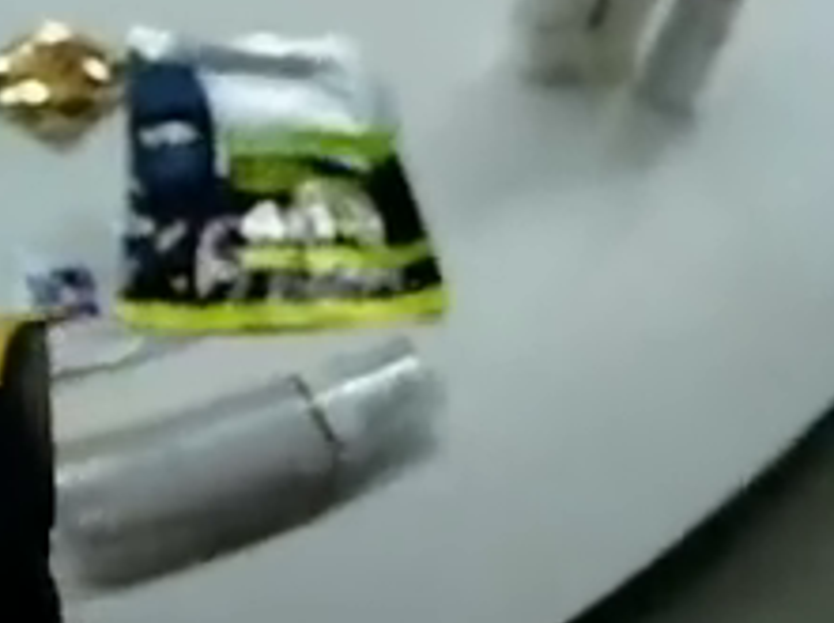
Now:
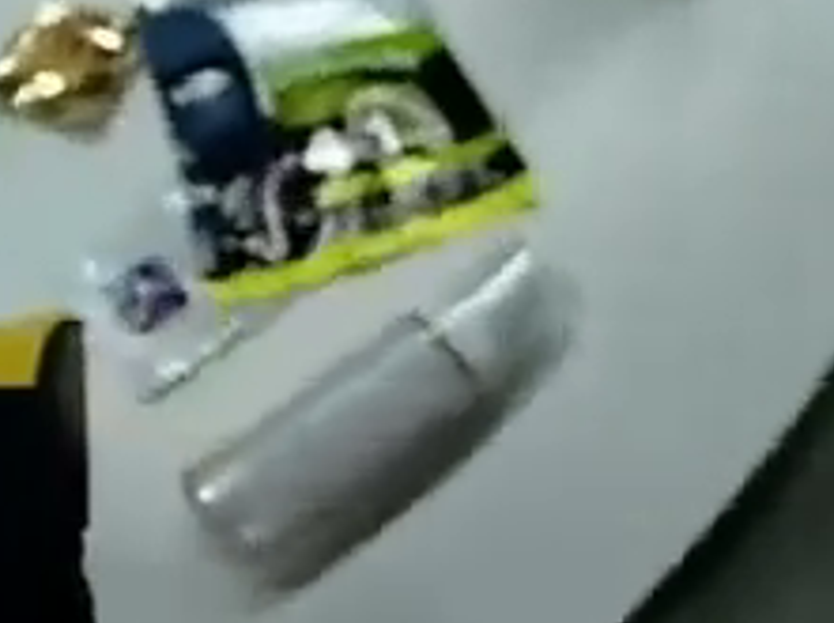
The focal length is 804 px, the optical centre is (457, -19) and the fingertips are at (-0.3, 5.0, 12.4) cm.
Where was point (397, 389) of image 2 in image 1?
[266, 439]
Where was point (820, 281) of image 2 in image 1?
[697, 449]
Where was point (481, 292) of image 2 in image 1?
[364, 378]
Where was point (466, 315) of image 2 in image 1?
[346, 394]
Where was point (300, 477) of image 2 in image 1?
[161, 488]
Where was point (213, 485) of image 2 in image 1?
[75, 470]
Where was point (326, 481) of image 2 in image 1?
[184, 498]
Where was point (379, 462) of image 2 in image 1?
[235, 496]
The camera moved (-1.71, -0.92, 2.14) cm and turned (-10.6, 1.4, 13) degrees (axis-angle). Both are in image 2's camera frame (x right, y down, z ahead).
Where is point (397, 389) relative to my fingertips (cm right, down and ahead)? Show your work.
Same point in image 1: (266, 439)
Lens distortion: too large to triangulate
Depth by eye ≈ 19.0 cm
Right of the camera ≈ -1.6 cm
Down from the camera ≈ 10.6 cm
From the fingertips = (right, down, depth) − fingertips = (-1.6, 10.6, 19.0) − (-0.3, 5.0, 12.4) = (-1.3, 5.6, 6.6) cm
Would closing now pinch that exact spot? no
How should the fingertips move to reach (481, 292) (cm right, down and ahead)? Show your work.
Same point in image 1: (364, 378)
Lens distortion: too large to triangulate
Depth by eye ≈ 21.5 cm
Right of the camera ≈ 0.7 cm
Down from the camera ≈ 8.8 cm
From the fingertips = (right, down, depth) − fingertips = (0.7, 8.8, 21.5) − (-0.3, 5.0, 12.4) = (1.0, 3.8, 9.1) cm
Would closing now pinch that exact spot? no
